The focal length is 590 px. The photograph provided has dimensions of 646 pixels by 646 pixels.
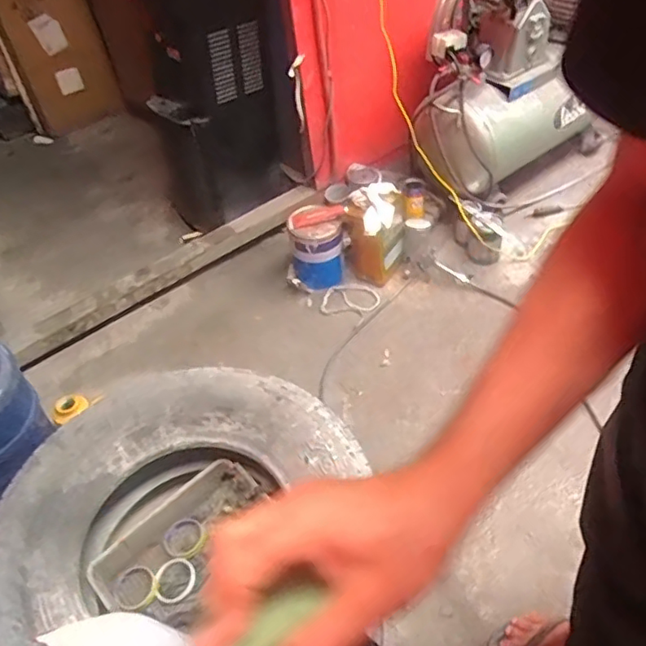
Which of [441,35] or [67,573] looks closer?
[67,573]

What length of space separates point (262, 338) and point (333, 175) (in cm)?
67.9

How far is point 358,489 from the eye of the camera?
0.35m

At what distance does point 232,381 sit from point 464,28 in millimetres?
1292

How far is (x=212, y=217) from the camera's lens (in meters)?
2.06

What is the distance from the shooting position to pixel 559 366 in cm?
35.8

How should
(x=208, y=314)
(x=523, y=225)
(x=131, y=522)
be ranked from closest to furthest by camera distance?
1. (x=131, y=522)
2. (x=208, y=314)
3. (x=523, y=225)

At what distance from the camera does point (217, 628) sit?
1.091 feet

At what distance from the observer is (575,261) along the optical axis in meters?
0.37

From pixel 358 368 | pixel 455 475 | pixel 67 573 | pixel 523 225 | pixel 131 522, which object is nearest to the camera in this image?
pixel 455 475

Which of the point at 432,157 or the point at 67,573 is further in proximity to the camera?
the point at 432,157

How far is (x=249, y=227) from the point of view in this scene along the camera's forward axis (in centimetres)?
200.2

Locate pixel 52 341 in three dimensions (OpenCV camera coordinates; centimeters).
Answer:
(-78.2, 5.2, 175.7)

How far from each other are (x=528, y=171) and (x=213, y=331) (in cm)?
137.2

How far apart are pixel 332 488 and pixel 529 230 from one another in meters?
1.85

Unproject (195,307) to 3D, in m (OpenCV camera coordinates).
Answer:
(-0.395, -0.050, 1.867)

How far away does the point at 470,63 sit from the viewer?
1.72 meters

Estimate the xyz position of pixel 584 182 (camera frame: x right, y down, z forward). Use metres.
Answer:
(1.003, -0.540, 2.211)

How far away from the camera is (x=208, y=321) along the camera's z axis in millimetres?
1839

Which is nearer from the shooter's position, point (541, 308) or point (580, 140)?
point (541, 308)

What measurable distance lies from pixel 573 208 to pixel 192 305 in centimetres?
137.2

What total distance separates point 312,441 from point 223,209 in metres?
1.10

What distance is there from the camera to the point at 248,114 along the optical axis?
1.89 m
